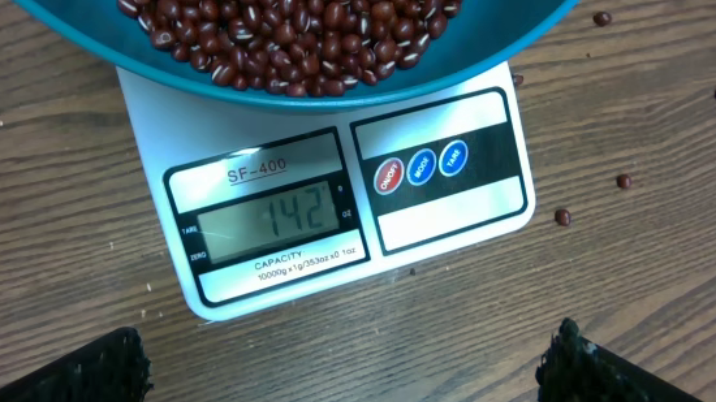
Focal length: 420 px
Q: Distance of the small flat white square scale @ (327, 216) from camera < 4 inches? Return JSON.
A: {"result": false}
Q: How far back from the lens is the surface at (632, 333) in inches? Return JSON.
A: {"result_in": 8.1}
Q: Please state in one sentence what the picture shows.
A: The picture shows a blue bowl of dark red beans on a white digital scale, with a few loose beans on the wooden surface nearby.
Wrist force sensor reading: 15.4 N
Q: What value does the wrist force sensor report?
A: The wrist force sensor reports 15.4 N.
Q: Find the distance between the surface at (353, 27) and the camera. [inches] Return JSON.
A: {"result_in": 5.4}
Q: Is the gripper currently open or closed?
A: The gripper is open.
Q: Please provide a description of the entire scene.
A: A white digital scale rests on a wooden surface with a blue bowl of dark red beans on top of it, and its display reads 142. A few loose beans are scattered on the surface to the right of the scale. Two dark gripper fingers are visible at the lower corners of the image.
